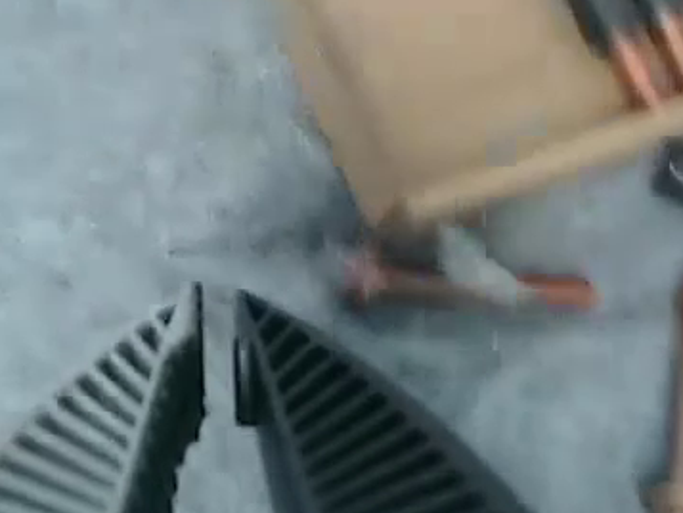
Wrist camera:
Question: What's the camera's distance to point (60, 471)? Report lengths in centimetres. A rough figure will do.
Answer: roughly 9 centimetres

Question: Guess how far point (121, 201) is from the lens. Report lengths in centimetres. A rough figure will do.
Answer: roughly 24 centimetres

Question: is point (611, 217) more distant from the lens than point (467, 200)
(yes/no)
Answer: yes

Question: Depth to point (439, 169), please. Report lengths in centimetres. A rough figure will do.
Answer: roughly 25 centimetres

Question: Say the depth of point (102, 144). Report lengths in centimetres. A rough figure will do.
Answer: roughly 25 centimetres

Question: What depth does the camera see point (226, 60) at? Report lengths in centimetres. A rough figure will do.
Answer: roughly 26 centimetres

